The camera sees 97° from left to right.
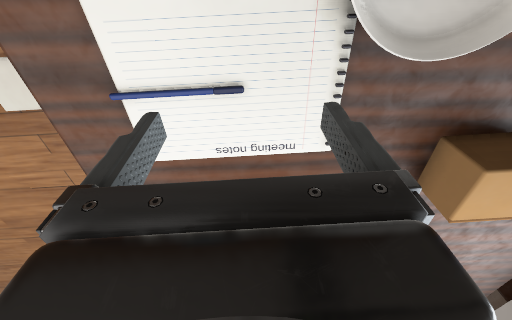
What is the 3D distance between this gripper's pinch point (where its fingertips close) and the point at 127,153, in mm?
76

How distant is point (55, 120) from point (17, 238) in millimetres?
2245

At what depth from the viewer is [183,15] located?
0.901 ft

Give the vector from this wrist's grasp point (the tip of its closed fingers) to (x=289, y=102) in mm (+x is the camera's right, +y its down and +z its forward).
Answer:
(60, -59, 188)

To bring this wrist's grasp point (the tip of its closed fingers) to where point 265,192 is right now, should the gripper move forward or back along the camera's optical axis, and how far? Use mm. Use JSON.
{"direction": "back", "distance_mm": 88}

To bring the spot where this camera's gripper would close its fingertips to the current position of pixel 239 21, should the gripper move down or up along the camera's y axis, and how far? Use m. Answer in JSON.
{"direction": "up", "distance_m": 0.141}

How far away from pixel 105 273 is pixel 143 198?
0.024 m

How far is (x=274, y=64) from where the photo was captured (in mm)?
314

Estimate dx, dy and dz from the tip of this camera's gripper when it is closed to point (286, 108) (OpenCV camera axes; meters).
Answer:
(0.056, -0.051, 0.194)

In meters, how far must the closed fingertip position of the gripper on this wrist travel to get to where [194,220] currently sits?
0.106

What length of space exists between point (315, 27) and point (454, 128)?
12.46 inches

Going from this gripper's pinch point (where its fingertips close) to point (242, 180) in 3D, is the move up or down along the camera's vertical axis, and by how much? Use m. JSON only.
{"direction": "down", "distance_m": 0.035}

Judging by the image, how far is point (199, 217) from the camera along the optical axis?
6.7cm

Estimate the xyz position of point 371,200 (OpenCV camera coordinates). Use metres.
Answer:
(0.035, 0.012, 0.069)

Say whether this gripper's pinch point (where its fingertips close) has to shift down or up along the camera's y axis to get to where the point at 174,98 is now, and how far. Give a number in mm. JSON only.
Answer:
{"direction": "up", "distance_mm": 62}

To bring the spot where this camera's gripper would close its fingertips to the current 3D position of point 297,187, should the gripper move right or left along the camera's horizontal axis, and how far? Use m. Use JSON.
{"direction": "right", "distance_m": 0.023}

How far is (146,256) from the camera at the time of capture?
0.057 metres

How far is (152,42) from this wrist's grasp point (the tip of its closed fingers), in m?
0.215

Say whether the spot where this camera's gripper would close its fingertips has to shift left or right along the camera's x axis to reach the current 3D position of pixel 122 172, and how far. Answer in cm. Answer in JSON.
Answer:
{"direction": "left", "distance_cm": 5.4}

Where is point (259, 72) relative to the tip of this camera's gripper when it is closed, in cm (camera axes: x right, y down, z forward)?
(1.4, -9.4, 15.8)
